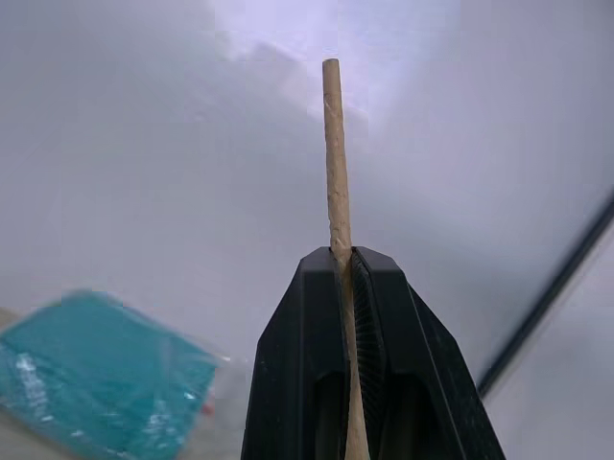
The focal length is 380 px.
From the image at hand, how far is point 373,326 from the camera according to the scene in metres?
0.07

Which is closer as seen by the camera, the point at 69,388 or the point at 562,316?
the point at 69,388

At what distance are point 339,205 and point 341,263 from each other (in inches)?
0.63

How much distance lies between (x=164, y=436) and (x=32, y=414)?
133 mm

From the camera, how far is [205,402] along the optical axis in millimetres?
499

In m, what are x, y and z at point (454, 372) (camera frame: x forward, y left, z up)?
(0.062, -0.024, -0.023)

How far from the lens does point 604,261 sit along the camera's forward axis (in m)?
0.76

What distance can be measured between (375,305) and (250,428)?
30 mm

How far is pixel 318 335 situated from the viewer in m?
0.06

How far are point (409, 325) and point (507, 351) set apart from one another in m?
0.88

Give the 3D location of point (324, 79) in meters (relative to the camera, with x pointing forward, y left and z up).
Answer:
(0.112, -0.005, 0.045)

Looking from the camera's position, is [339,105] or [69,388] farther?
[69,388]

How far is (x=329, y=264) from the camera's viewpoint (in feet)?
0.27

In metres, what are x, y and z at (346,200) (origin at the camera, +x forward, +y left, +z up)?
(0.102, -0.011, 0.008)

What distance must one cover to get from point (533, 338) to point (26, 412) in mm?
870

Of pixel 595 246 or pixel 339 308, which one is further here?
pixel 595 246

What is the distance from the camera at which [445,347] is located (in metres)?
0.07

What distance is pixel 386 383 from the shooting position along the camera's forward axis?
0.203 ft

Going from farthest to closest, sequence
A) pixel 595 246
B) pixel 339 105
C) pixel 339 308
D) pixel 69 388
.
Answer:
1. pixel 595 246
2. pixel 69 388
3. pixel 339 105
4. pixel 339 308

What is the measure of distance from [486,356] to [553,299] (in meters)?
0.18

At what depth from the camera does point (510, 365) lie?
2.637 feet

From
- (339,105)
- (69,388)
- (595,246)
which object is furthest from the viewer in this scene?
(595,246)

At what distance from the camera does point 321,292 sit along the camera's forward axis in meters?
0.07
